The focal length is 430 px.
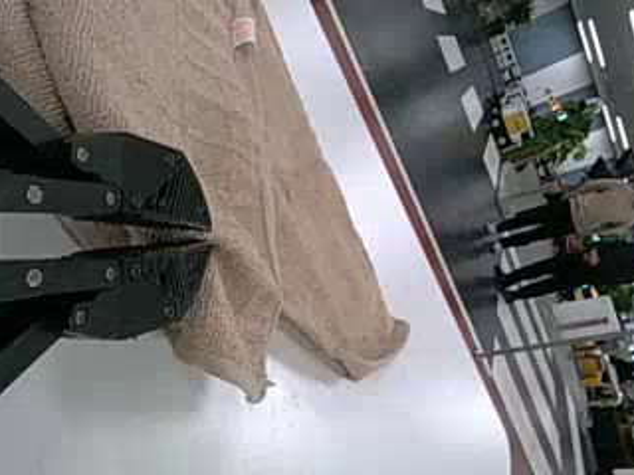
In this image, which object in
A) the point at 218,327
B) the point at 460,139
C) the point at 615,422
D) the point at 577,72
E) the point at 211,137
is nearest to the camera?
the point at 218,327

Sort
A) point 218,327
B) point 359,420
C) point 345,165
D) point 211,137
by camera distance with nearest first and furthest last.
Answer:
point 218,327 → point 211,137 → point 359,420 → point 345,165

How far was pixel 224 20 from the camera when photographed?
0.32 m

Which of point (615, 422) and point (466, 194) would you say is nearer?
point (466, 194)

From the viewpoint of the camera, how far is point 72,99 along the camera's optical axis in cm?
21.3

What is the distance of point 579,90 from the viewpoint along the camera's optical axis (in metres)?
11.32

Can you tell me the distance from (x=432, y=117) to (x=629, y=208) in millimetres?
2256

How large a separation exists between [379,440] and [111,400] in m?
0.24

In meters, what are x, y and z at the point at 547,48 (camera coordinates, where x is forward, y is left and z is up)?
(11.496, -6.520, 5.359)

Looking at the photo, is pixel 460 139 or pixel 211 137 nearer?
pixel 211 137

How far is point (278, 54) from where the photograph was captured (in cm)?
38.1

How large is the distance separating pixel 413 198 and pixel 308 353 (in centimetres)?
288.4

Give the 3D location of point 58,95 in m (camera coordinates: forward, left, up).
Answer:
(0.216, 0.123, 0.068)

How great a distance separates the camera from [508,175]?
7.58m

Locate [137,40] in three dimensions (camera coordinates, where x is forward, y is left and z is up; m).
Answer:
(0.253, 0.102, 0.113)

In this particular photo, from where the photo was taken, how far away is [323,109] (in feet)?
1.50

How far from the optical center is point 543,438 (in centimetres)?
444.2

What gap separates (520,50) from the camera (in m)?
11.75

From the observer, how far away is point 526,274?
179.41 inches

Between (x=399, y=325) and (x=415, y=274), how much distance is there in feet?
0.40

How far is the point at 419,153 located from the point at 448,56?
3538mm

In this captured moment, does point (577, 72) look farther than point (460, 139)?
Yes

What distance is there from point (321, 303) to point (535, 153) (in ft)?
28.00
